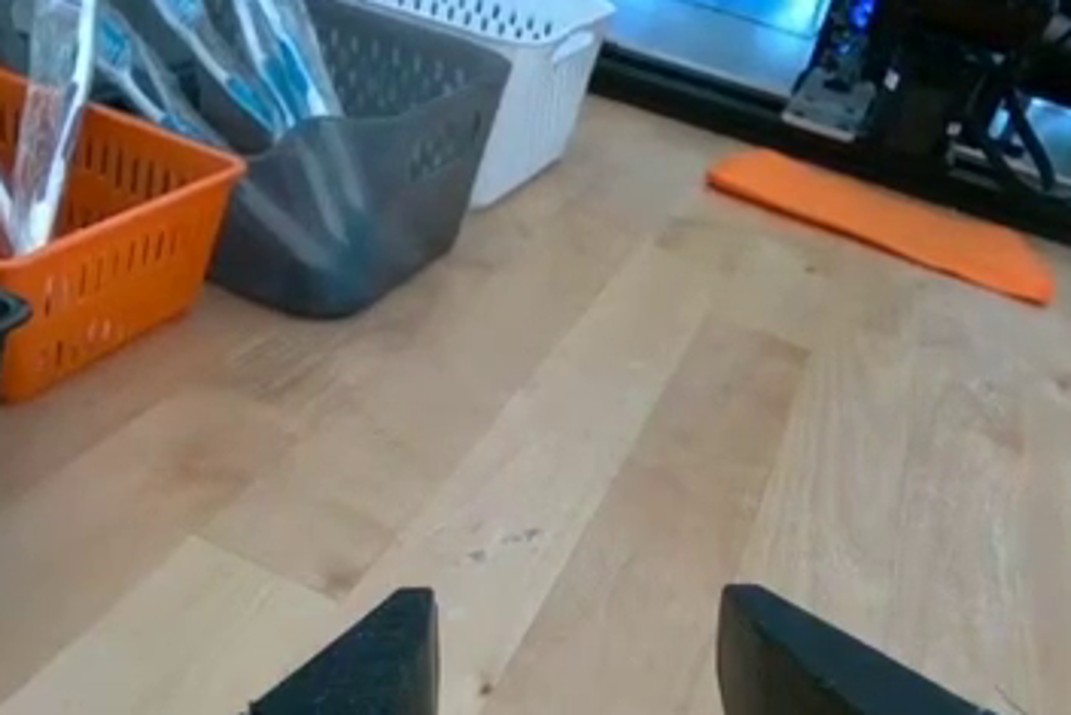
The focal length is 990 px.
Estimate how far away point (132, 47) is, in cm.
43.0
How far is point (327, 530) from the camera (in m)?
0.283
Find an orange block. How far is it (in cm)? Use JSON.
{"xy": [962, 244], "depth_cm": 57.8}
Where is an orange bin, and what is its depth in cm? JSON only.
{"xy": [111, 281], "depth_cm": 30.8}
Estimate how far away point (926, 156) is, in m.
0.647
